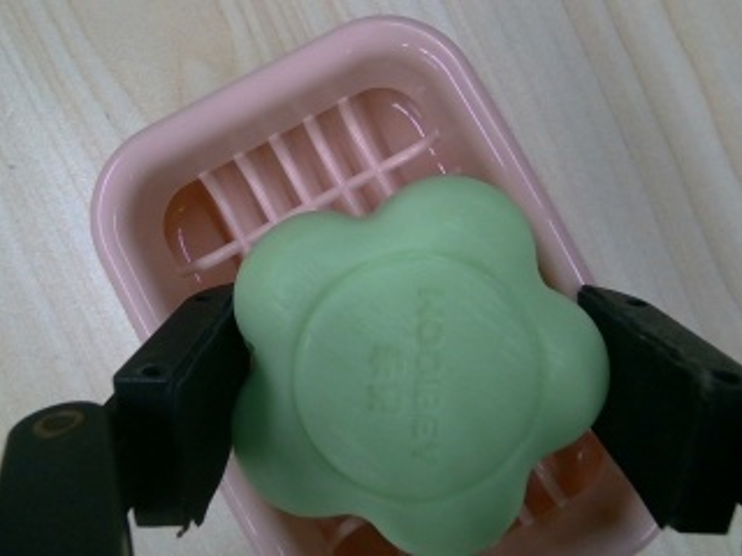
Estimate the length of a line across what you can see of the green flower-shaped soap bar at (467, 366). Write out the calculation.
Physical span ≈ 5.1 cm
Edges: (256, 366), (606, 366)
Span in pixels = 606 - 256 = 350 px
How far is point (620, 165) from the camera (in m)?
0.133
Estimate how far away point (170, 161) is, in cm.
10.2
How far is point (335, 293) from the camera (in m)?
0.067
